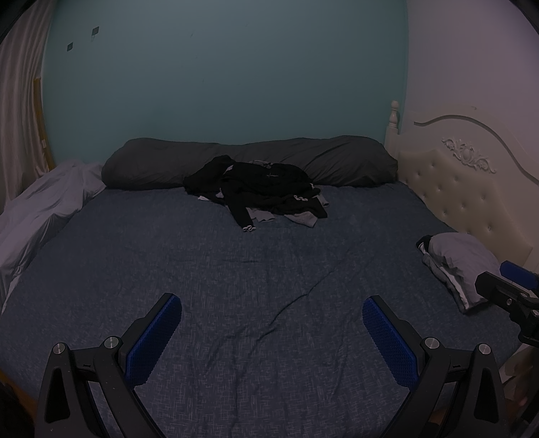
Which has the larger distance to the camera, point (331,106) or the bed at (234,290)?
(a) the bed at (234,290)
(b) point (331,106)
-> b
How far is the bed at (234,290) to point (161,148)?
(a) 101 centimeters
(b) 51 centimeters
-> a
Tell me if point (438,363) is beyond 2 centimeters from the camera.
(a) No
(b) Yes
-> b
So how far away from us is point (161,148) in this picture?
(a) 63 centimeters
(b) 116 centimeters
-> b
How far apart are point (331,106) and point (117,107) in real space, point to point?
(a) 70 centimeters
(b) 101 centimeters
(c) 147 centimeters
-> c
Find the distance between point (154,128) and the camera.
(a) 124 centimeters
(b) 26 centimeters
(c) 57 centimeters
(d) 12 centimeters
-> a
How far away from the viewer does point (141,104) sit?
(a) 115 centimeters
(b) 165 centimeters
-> a
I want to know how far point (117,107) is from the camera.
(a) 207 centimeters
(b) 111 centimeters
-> b
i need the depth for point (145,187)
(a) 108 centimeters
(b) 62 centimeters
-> a
